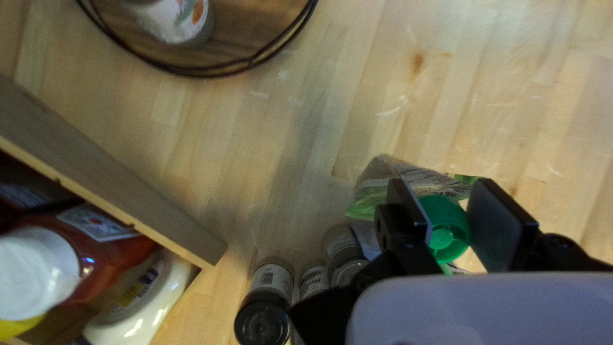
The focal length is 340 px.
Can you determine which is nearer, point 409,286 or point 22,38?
point 409,286

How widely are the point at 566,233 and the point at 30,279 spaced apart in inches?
18.73

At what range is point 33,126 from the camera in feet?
0.94

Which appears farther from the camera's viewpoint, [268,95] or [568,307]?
[268,95]

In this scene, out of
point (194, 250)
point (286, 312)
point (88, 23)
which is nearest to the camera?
point (286, 312)

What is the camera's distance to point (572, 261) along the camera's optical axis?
105 mm

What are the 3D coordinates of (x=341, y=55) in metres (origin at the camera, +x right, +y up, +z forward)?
(0.038, 0.127, 0.342)

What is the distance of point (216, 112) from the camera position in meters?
0.34

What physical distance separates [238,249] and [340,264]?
0.464 feet

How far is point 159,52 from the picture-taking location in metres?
0.32

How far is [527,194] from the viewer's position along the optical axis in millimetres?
360

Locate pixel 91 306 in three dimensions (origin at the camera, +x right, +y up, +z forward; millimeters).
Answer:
(-220, -130, 346)

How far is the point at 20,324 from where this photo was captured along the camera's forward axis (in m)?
0.26

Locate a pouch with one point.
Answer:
(415, 180)

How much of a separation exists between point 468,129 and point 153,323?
1.150ft

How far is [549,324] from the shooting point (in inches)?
2.70

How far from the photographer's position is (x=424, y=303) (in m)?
0.07

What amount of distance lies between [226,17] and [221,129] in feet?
0.35
